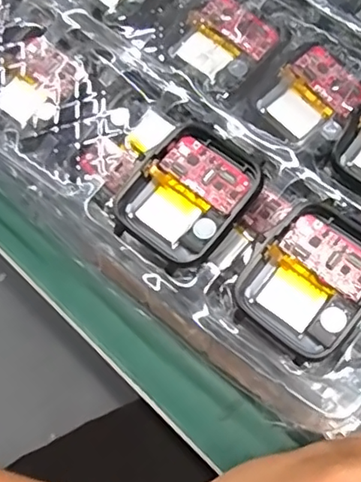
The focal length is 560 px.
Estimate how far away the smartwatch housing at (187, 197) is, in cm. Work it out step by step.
Edges: (247, 153), (166, 270)
Physical span ≈ 4.7 cm
Apparent span = √((247 − 166)² + (270 − 153)²) = 142 px
Depth = focal length × physical span / apparent span = 560 × 4.7 / 142 = 18.5 cm
